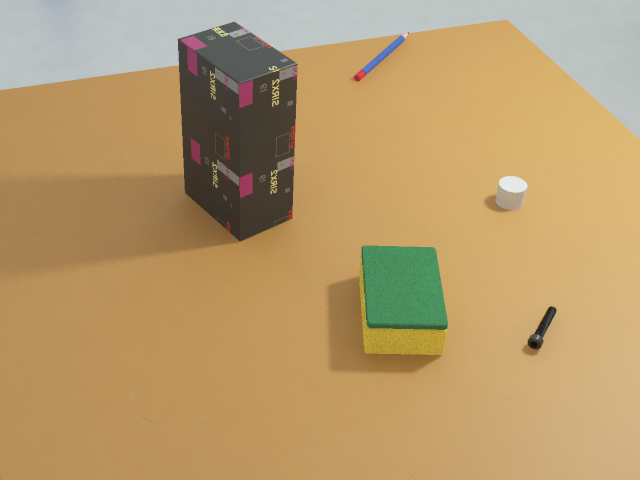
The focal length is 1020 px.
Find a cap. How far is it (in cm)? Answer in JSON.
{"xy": [511, 193], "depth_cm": 100.1}
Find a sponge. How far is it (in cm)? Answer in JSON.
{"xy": [402, 301], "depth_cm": 84.6}
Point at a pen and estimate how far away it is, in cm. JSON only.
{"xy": [380, 57], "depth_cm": 123.2}
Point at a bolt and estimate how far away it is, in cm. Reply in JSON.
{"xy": [541, 330], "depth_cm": 86.4}
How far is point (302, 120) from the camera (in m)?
1.127
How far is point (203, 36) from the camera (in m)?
0.910
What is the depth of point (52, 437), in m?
0.763
